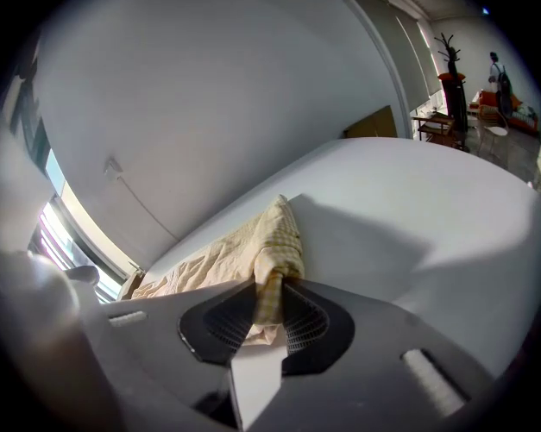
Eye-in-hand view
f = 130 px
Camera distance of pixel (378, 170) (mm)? Looks like 181 mm.
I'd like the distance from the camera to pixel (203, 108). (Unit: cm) Its depth is about 40.5 cm.
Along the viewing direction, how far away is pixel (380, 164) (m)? The depth is 0.187 m.
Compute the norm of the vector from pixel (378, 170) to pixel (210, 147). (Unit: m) About 0.577 m, straight-line.
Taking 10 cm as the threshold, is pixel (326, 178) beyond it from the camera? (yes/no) Yes
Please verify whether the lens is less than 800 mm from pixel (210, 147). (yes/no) Yes
